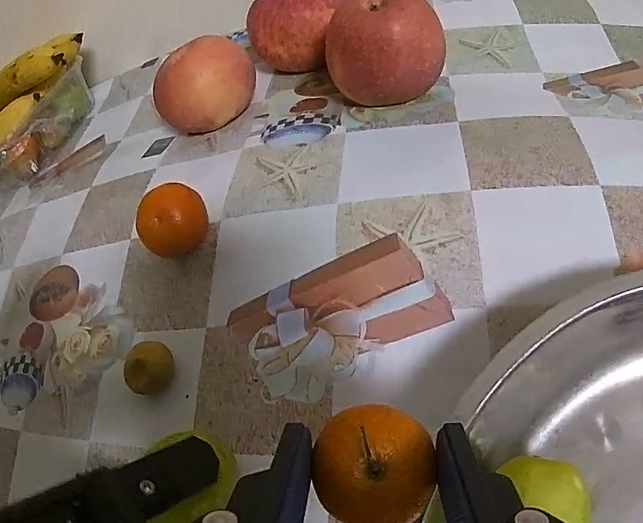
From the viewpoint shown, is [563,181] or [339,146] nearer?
[563,181]

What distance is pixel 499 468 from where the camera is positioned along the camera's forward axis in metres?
0.128

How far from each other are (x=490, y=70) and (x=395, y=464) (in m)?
0.275

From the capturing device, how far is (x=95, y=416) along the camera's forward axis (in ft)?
0.708

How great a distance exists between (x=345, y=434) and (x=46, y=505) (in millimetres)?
79

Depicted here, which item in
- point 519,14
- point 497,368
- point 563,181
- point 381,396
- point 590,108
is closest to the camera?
point 497,368

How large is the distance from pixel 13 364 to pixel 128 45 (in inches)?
13.44

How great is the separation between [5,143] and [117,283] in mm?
228

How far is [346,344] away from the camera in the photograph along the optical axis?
0.197 m

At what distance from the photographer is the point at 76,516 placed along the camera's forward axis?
0.082 meters

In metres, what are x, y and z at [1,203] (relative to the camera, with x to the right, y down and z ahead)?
(-0.328, -0.070, 0.382)

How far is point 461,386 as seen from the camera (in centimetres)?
17.3

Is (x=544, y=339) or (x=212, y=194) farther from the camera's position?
(x=212, y=194)

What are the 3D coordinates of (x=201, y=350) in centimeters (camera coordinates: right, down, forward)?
(-6.0, 4.2, 21.8)

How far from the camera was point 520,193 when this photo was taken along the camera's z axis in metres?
0.207

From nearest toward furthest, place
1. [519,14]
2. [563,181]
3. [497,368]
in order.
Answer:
[497,368] < [563,181] < [519,14]

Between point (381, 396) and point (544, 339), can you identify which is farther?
point (381, 396)

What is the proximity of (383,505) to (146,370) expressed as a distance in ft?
0.443

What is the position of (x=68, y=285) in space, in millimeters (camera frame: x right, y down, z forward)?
(-171, 11, 274)

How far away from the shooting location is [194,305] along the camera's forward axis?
0.762ft

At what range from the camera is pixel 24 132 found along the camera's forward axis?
34.6 cm

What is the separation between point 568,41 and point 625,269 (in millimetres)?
209

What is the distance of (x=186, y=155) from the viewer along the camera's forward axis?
305mm
